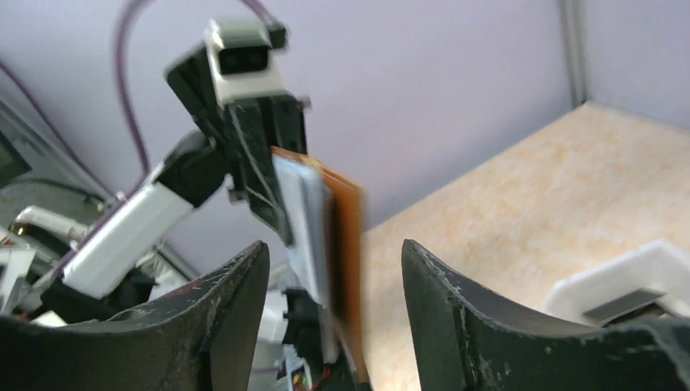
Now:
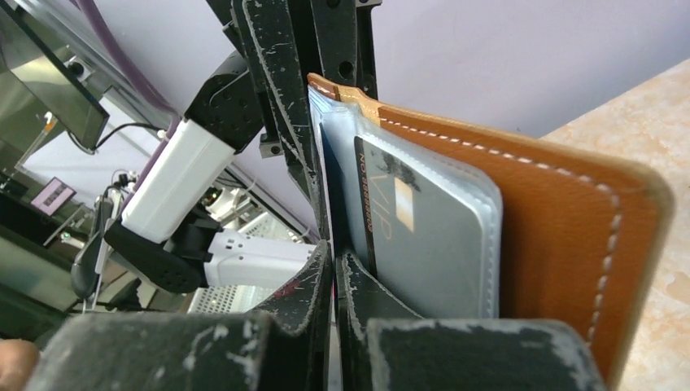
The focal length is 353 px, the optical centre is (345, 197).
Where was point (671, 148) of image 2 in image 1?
[485, 215]
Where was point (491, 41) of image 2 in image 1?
[374, 135]
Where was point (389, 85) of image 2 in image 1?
hidden
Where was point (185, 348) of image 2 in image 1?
on the gripper
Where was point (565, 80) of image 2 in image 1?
[423, 166]
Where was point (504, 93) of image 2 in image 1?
[383, 172]
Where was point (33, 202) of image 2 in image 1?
out of view
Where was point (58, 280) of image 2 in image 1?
out of view
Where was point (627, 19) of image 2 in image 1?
[455, 132]
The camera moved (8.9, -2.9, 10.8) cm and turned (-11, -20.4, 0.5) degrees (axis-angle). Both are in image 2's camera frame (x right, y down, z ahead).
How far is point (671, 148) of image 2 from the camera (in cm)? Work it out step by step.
Same point in image 1: (485, 215)
Lens distortion: small
Without the rotation = (485, 215) rotated by (11, 20.4, -0.5) degrees = (666, 140)
Shift in y = 140 - 148 = -8 px, too small to triangulate
Depth ≈ 44.4 cm
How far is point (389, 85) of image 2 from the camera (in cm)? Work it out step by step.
Same point in image 1: hidden, so can't triangulate
Depth ≈ 62.7 cm
